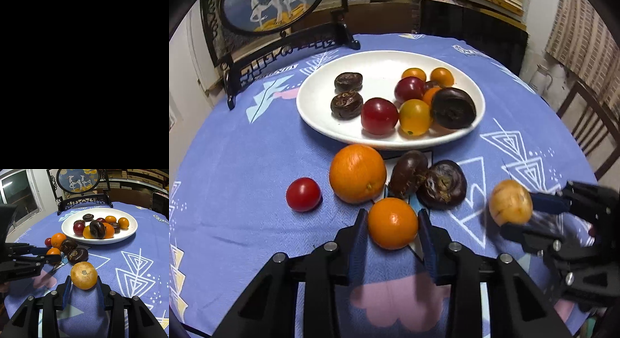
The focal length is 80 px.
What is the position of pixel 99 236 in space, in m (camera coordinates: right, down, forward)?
(0.031, -0.035, 0.158)

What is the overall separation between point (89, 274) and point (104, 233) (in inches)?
3.55

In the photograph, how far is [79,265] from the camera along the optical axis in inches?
4.66

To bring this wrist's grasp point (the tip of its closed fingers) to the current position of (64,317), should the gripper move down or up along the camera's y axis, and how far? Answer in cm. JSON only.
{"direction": "down", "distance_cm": 6.0}

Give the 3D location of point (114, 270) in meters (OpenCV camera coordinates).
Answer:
(0.057, 0.033, 0.145)

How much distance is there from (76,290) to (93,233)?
0.12m

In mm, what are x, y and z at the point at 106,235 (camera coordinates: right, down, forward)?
(54, -44, 184)

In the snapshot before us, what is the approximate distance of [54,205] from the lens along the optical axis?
4.180 feet

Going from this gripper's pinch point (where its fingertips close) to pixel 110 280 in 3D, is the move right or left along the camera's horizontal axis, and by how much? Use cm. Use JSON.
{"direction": "right", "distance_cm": 4.6}

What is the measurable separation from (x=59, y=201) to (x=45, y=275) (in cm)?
56.9

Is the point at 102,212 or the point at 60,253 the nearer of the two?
the point at 60,253

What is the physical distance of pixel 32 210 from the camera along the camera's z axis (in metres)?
1.05

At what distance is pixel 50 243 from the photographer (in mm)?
230

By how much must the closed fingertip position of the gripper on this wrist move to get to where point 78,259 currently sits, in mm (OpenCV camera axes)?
(-12, -30, 32)

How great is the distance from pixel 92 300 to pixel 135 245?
6.66 inches

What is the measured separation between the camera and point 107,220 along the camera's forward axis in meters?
0.24

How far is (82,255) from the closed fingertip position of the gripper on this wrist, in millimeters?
54

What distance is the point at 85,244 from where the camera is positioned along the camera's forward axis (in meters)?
0.22

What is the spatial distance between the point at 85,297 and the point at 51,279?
84 millimetres

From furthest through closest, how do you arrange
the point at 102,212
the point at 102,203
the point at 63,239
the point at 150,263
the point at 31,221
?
the point at 31,221
the point at 102,203
the point at 102,212
the point at 63,239
the point at 150,263

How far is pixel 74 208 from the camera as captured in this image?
535 millimetres

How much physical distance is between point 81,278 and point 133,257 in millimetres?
128

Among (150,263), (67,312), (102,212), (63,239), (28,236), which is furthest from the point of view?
(28,236)

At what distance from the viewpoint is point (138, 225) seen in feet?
0.80

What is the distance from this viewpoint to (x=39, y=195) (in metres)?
0.95

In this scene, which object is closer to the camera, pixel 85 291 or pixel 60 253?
pixel 85 291

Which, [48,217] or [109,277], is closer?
[109,277]
